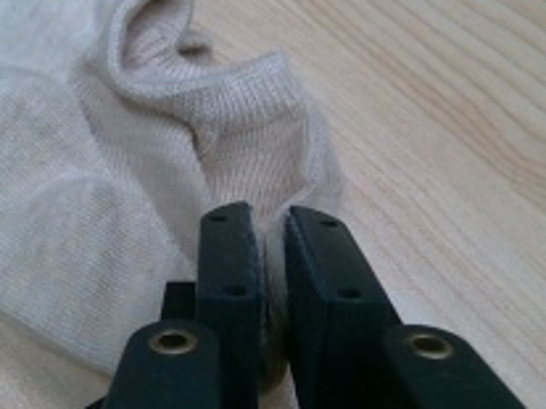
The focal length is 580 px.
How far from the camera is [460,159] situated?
146 millimetres

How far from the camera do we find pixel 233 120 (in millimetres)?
116

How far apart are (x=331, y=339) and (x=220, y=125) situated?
55mm

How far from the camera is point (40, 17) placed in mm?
130

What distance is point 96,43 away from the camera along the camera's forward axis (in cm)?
12.4

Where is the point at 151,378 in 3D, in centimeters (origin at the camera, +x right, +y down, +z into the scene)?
(-1.3, 1.9, 6.2)

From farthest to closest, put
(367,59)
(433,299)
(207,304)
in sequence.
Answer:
1. (367,59)
2. (433,299)
3. (207,304)

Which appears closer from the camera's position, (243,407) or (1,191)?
(243,407)

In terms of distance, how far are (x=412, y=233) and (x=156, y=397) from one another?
0.285ft

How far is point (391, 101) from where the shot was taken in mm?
153

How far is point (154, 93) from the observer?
0.11 metres

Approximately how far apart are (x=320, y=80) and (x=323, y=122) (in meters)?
0.02

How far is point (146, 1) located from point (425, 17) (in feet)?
0.27

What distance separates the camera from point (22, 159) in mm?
102

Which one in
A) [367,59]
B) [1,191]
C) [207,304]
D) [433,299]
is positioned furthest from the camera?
[367,59]

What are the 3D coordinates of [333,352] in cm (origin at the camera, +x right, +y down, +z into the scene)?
(0.8, 1.9, 7.5)

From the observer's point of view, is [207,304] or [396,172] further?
[396,172]

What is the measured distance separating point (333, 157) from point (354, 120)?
16 mm

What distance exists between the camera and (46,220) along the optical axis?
94 mm

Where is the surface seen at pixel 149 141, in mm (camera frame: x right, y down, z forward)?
(-24, -12, 111)

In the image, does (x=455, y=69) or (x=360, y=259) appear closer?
(x=360, y=259)

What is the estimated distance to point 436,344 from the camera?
7.2 centimetres
